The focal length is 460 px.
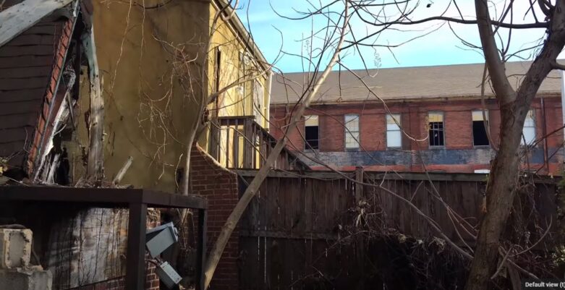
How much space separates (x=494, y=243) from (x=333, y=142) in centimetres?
2283

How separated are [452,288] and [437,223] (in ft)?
3.15

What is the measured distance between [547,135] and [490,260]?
1495mm

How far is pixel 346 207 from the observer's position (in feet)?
23.1

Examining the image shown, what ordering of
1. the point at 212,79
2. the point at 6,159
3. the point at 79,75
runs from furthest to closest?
the point at 212,79 → the point at 79,75 → the point at 6,159

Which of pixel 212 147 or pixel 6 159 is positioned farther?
pixel 212 147

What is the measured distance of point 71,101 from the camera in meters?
4.90

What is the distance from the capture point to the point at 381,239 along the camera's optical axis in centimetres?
675

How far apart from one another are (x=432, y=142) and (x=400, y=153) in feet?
7.64

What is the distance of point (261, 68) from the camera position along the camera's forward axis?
1005 centimetres

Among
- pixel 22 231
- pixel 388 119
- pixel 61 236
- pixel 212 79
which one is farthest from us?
pixel 388 119

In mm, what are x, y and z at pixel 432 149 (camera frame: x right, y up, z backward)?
(8093, -233, -25000)

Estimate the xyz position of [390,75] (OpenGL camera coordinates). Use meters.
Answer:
(6.51, 4.20, -28.08)

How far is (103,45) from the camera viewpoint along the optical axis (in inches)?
331

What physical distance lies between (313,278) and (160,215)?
2.50 m

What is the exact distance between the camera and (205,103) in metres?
6.71

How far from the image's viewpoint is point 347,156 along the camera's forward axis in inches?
990

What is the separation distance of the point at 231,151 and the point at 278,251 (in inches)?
105

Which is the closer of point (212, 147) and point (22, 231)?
point (22, 231)

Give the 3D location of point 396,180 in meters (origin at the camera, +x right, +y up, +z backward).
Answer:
(1.72, -0.54, -7.03)

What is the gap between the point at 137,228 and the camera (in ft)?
10.2

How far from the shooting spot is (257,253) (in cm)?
728

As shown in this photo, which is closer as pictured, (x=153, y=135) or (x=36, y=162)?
(x=36, y=162)
